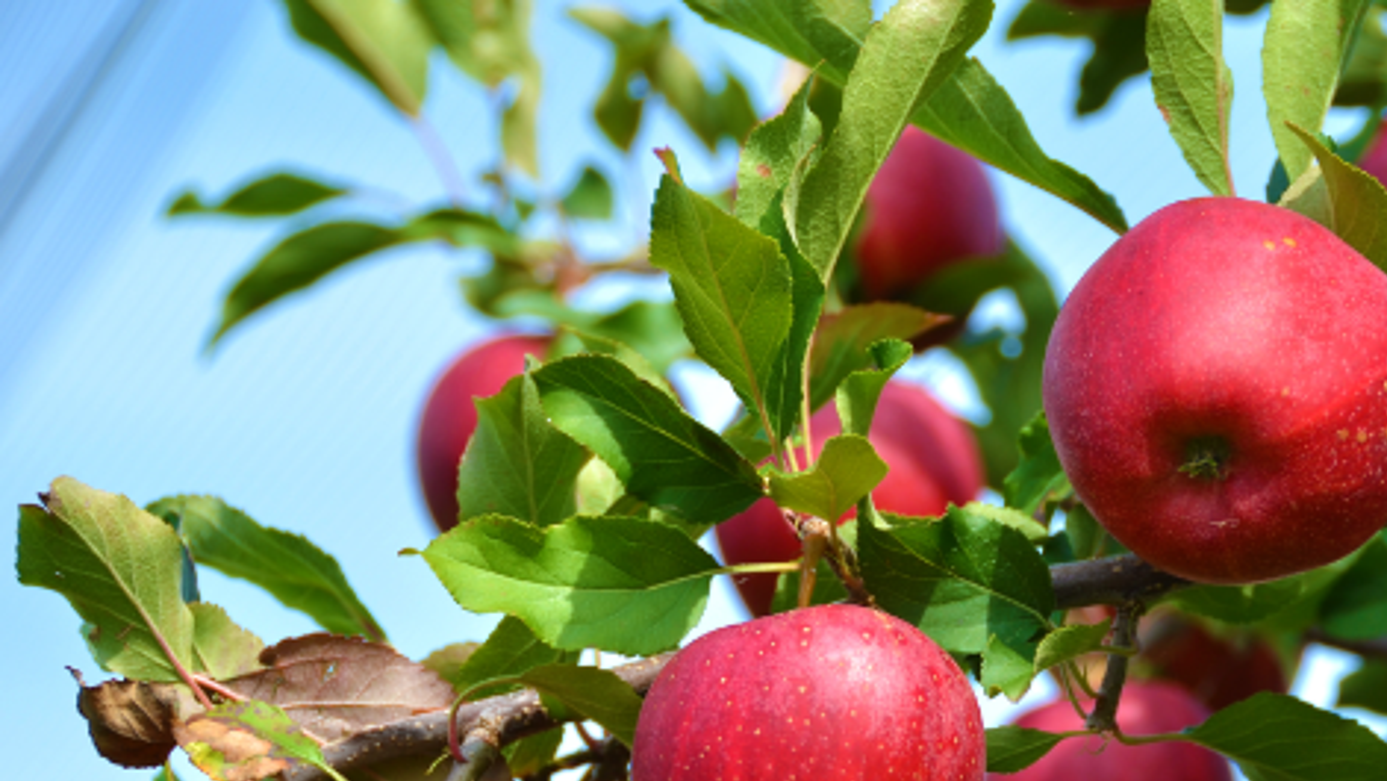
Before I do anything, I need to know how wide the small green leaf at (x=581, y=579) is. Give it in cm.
2.9
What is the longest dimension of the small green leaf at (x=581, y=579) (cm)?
6.1
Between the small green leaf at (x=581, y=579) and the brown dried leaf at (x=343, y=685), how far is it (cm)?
9.4
